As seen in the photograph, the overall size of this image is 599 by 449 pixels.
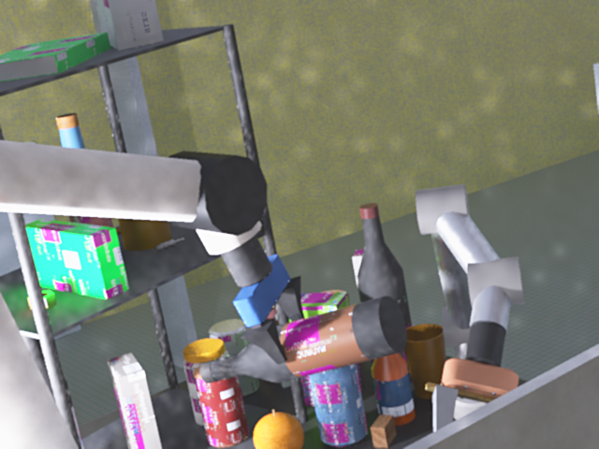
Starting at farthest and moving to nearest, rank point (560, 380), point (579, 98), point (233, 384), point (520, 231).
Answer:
point (579, 98), point (520, 231), point (233, 384), point (560, 380)

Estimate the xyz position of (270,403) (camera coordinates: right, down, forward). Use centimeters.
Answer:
(-4.7, 29.7, 196.5)

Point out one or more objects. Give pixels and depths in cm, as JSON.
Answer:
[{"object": "can", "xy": [222, 411], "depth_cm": 180.5}, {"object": "jar", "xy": [339, 406], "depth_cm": 174.7}]

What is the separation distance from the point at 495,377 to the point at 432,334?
477 mm

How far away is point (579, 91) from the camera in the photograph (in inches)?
229.42

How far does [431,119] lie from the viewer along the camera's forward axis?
543.2 cm

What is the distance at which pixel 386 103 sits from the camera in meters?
5.298

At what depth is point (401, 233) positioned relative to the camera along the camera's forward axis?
17.041 feet

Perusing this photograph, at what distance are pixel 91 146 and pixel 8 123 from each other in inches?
13.33

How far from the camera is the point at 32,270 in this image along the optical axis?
1.477 m

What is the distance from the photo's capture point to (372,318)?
1514mm

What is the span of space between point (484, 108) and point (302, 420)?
3887 millimetres

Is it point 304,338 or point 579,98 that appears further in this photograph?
point 579,98

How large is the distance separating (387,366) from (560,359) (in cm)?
201.4

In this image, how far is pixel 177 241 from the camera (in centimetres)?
180.2

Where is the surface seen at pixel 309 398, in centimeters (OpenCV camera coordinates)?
(1.6, 28.4, 192.7)

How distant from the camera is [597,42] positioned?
19.128 feet

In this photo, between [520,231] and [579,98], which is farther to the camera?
[579,98]
